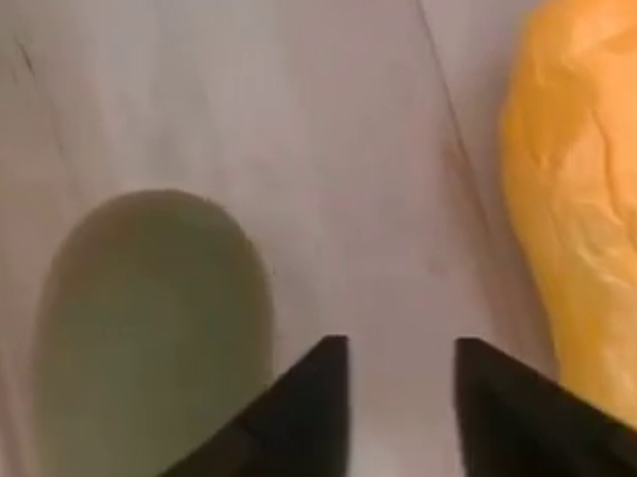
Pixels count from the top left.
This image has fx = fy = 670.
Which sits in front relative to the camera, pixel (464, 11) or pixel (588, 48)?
pixel (588, 48)
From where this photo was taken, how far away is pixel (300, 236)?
18 centimeters
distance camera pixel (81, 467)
13 centimeters
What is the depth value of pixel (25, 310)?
17 centimeters
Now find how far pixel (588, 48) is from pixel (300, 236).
8 centimeters
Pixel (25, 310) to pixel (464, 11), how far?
14 centimeters
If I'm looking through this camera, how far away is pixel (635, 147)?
14 centimeters
